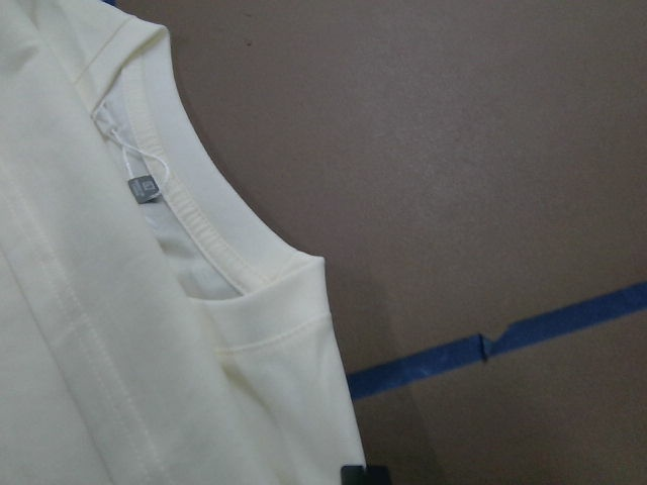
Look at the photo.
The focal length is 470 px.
### Pixel (x=295, y=47) further away than pixel (x=400, y=169)?
yes

### Ranking pixel (x=389, y=33) and pixel (x=23, y=259) by distance from the camera, which comes out farther? Reply in plain English.
Farther: pixel (x=389, y=33)

### Estimate how far from the lens pixel (x=93, y=193) is. Reply in plain English.
About 21.5 centimeters from the camera.

### From this vantage point, how far off is pixel (x=516, y=103)? Reply in plain English.
Around 22.2 centimeters.

